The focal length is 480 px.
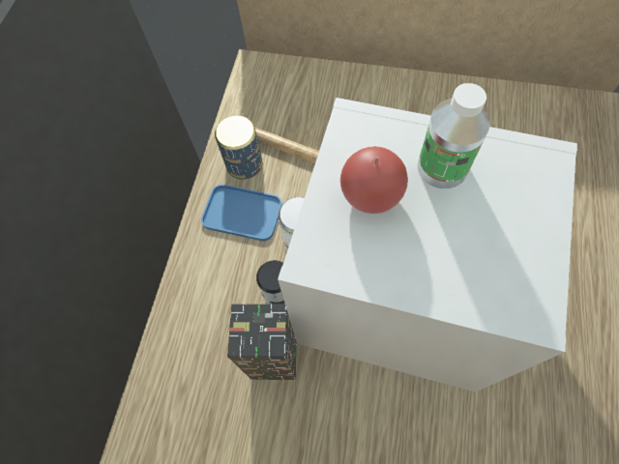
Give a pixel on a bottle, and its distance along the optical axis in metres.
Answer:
(454, 137), 0.474 metres

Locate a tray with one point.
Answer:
(242,212)

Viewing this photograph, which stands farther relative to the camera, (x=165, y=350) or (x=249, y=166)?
(x=249, y=166)

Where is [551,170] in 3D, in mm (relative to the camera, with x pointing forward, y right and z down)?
(558, 281, -71)

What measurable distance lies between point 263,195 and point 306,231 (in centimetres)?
40.3

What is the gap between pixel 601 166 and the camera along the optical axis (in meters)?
0.927

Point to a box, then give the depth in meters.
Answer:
(262,341), 0.610 meters

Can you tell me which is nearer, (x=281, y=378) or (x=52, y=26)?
(x=281, y=378)

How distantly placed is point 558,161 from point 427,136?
6.95 inches

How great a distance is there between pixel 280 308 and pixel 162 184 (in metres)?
0.842

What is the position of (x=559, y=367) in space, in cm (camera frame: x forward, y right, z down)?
(77.3, 40.1, 21.8)

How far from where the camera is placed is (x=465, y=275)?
50.8 cm

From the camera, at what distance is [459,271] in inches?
20.11

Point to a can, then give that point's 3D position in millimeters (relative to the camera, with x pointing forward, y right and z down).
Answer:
[239, 147], at (850, -124, -149)

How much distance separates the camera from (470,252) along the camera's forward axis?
51.9 centimetres

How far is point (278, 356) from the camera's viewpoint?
602 mm

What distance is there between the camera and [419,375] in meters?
0.766

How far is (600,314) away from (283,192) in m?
0.591

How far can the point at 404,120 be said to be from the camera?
1.956ft

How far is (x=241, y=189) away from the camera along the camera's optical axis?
3.043ft

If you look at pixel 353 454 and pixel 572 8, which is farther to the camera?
pixel 572 8
